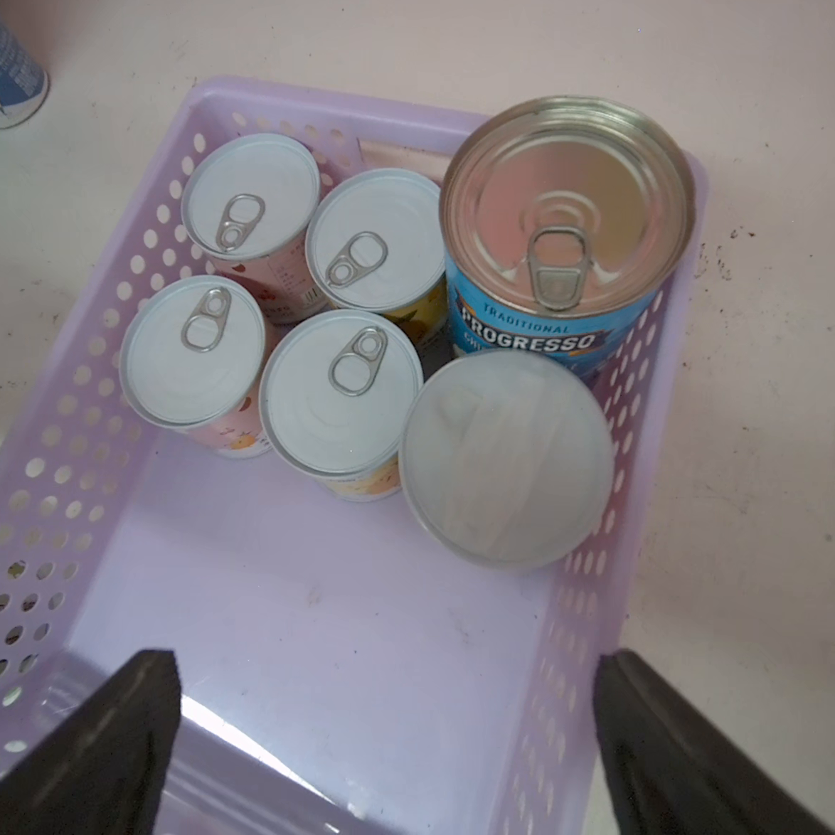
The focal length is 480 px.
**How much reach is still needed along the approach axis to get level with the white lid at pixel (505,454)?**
Projected onto the approach axis, the distance from the fingertips to the white lid at pixel (505,454) comes to 0.086 metres.

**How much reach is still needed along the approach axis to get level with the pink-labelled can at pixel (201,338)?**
Projected onto the approach axis, the distance from the fingertips to the pink-labelled can at pixel (201,338) comes to 0.163 metres.

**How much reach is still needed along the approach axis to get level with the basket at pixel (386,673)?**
Projected onto the approach axis, the distance from the fingertips to the basket comes to 0.094 metres.

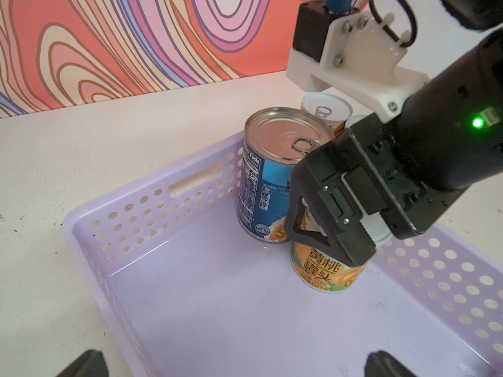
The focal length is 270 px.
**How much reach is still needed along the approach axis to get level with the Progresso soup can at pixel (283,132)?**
Projected onto the approach axis, the distance from the fingertips to the Progresso soup can at pixel (283,132) comes to 0.202 metres.

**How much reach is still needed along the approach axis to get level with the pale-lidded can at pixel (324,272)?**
Projected onto the approach axis, the distance from the fingertips to the pale-lidded can at pixel (324,272) comes to 0.142 metres.

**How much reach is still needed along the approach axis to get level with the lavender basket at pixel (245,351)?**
Projected onto the approach axis, the distance from the fingertips to the lavender basket comes to 0.100 metres.

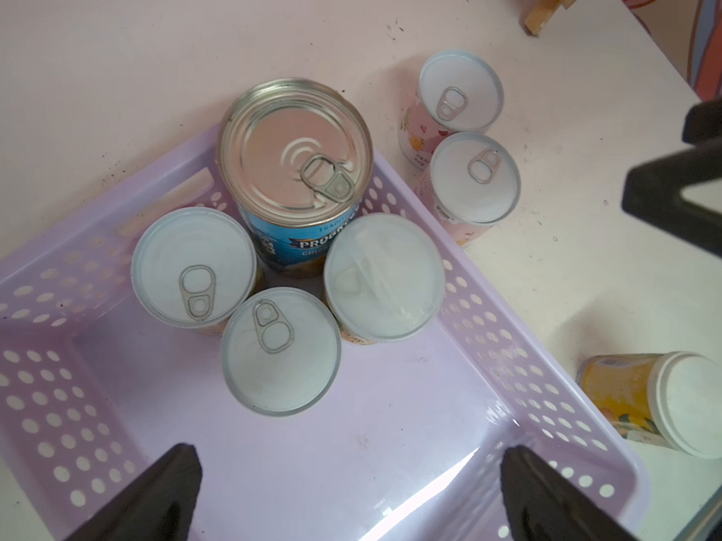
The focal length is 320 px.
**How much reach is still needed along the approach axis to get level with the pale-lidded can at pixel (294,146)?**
Projected onto the approach axis, the distance from the fingertips to the pale-lidded can at pixel (294,146) comes to 0.131 metres.

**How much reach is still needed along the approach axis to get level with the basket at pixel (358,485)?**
Projected onto the approach axis, the distance from the fingertips to the basket comes to 0.090 metres.

